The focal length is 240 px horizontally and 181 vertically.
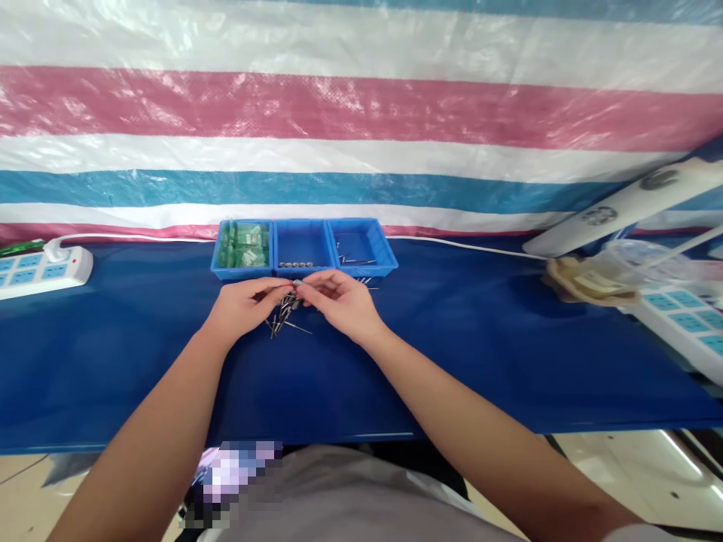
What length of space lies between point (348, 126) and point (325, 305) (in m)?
0.29

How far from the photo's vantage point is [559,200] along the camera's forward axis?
51.2 centimetres

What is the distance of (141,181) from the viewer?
26.6cm

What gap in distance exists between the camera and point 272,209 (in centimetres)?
39.3

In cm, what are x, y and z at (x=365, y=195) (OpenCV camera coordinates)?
(0.4, -17.0, 42.0)

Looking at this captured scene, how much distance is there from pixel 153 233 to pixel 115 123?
0.746 feet

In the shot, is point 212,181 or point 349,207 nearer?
point 212,181

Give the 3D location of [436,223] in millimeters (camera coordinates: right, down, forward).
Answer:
(136, -124, 528)

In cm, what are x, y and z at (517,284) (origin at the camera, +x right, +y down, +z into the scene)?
(28.8, 3.4, 58.6)

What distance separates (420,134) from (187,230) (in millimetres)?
419

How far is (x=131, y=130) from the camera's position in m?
0.21

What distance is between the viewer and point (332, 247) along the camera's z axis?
39.8 centimetres

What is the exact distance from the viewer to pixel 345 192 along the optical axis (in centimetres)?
40.3

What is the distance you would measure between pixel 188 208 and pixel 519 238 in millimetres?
655

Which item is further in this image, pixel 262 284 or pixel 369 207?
pixel 369 207

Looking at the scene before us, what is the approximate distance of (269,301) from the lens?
0.29 m

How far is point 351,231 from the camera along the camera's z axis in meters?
0.49

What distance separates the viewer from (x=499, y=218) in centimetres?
51.9

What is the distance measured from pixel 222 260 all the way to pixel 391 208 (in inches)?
12.85

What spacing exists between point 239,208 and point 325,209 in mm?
154

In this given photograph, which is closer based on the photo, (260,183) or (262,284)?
(262,284)
